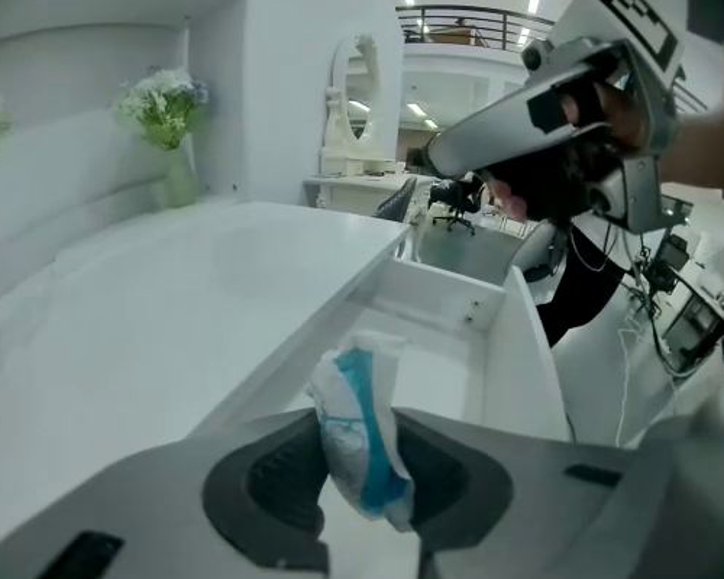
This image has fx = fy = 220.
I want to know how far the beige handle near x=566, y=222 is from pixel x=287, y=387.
I don't see a beige handle.
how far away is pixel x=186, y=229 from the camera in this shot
0.290 m
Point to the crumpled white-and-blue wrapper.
x=358, y=424
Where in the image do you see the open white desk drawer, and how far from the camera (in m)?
x=523, y=359, 0.175 m
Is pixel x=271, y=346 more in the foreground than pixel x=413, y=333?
yes
